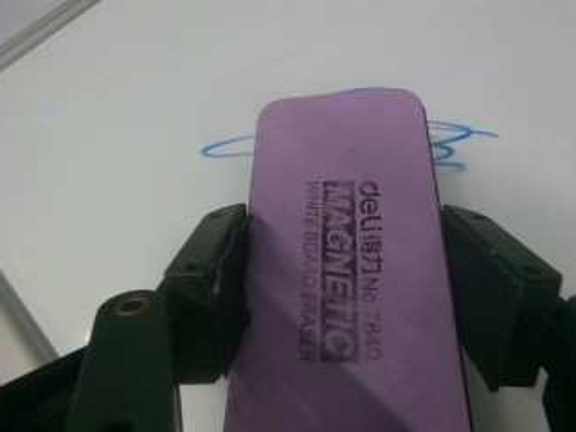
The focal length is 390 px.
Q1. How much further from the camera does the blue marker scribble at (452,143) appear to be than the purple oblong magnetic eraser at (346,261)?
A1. The blue marker scribble at (452,143) is farther by 54 millimeters.

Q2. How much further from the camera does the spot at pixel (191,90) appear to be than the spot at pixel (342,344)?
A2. The spot at pixel (191,90) is farther by 100 millimeters.

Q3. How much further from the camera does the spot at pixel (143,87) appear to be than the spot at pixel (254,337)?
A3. The spot at pixel (143,87) is farther by 103 millimeters.

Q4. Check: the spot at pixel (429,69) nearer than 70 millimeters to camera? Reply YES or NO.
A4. NO

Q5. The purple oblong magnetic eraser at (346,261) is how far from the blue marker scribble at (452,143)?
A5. Around 79 millimeters.

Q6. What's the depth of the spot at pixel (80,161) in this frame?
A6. Approximately 170 millimeters.

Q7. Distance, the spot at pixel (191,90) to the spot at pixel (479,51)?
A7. Best guess: 123 millimeters.

